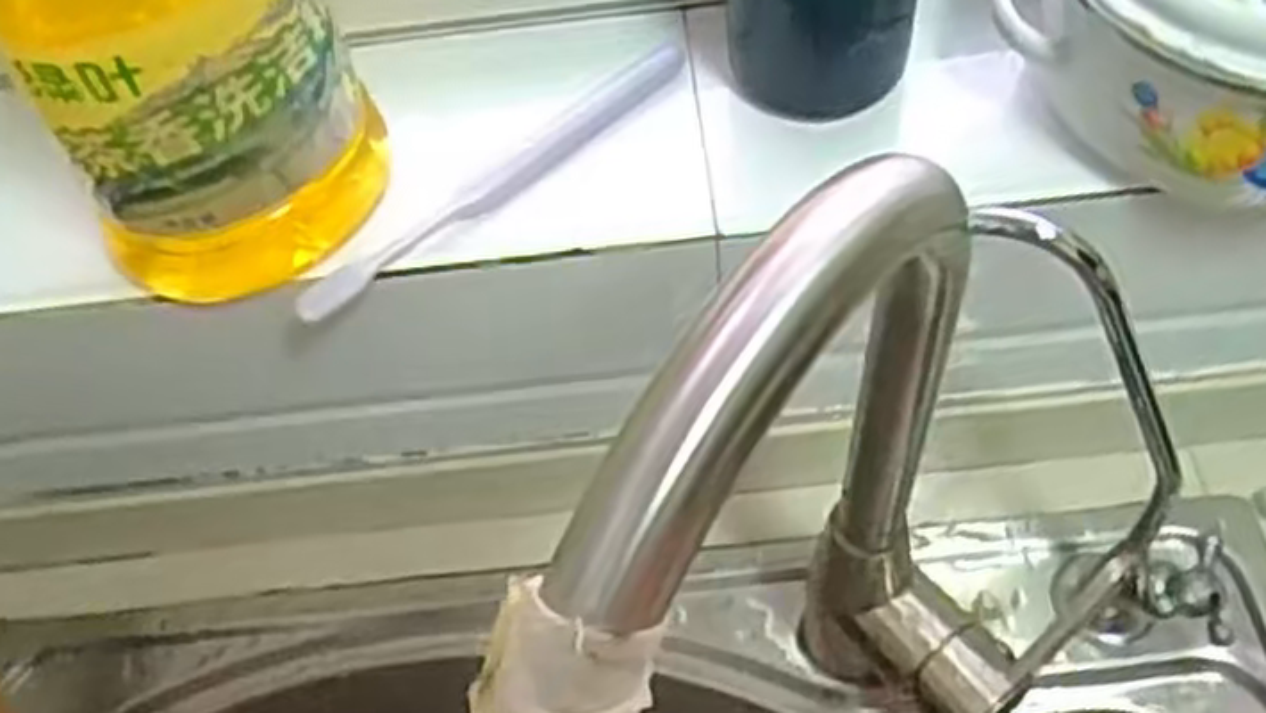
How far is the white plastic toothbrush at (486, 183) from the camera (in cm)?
49.1
